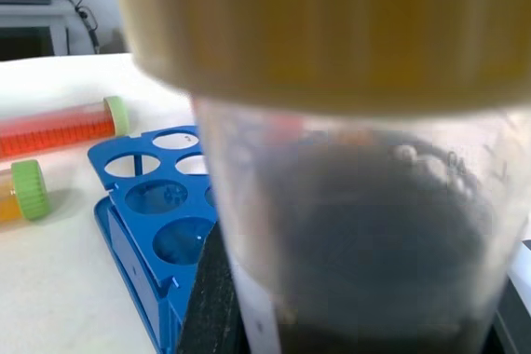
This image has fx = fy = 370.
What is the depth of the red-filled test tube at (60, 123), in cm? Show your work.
Physical size ≈ 2.9 cm
Opposite edges: (58, 111), (65, 145)
Size in the image = √((65 − 58)² + (145 − 111)²) = 35 px
Depth = focal length × physical size / size in the image = 370 × 2.9 / 35 = 30.7 cm
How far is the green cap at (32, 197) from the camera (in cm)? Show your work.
Physical size ≈ 3.6 cm
Opposite edges: (23, 161), (37, 218)
Size in the image = √((37 − 23)² + (218 − 161)²) = 59 px
Depth = focal length × physical size / size in the image = 370 × 3.6 / 59 = 22.6 cm
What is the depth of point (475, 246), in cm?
5.6
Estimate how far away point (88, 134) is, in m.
0.304
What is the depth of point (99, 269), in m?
0.191
